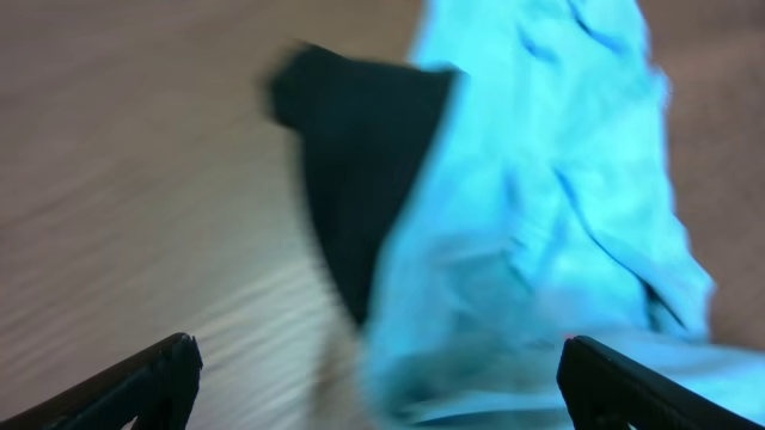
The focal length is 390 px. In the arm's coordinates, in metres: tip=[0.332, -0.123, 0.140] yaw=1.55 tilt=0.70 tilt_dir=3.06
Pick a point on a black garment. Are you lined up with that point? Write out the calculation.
Black garment: at (360, 106)
Spot straight below the gripper: (368, 335)
Gap right in the image ≈ -0.007 m
Gap up in the image ≈ 0.146 m
Image right, in the arm's axes = (cos(yaw), sin(yaw)) = (cos(1.55), sin(1.55)) = (0.021, 1.000)
Image up, in the arm's axes = (-sin(yaw), cos(yaw)) = (-1.000, 0.021)
Move = gap right * image right + gap up * image up = -0.007 * (0.021, 1.000) + 0.146 * (-1.000, 0.021) = (-0.146, -0.004) m
Target = tip + move = (0.332, -0.123) + (-0.146, -0.004) = (0.186, -0.127) m
Distance to move = sqrt((-0.146)^2 + (-0.004)^2) = 0.146 m
Lined up (within 0.02 m)? 0.146 >= 0.02, so no
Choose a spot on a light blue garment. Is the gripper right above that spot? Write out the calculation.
Light blue garment: at (538, 234)
Spot straight below the gripper: (368, 335)
Gap right in the image ≈ 0.107 m
Gap up in the image ≈ 0.061 m
Image right, in the arm's axes = (cos(yaw), sin(yaw)) = (cos(1.55), sin(1.55)) = (0.021, 1.000)
Image up, in the arm's axes = (-sin(yaw), cos(yaw)) = (-1.000, 0.021)
Move = gap right * image right + gap up * image up = 0.107 * (0.021, 1.000) + 0.061 * (-1.000, 0.021) = (-0.059, 0.108) m
Target = tip + move = (0.332, -0.123) + (-0.059, 0.108) = (0.273, -0.015) m
Distance to move = sqrt((-0.059)^2 + 0.108^2) = 0.123 m
Lined up (within 0.02 m)? 0.123 >= 0.02, so no
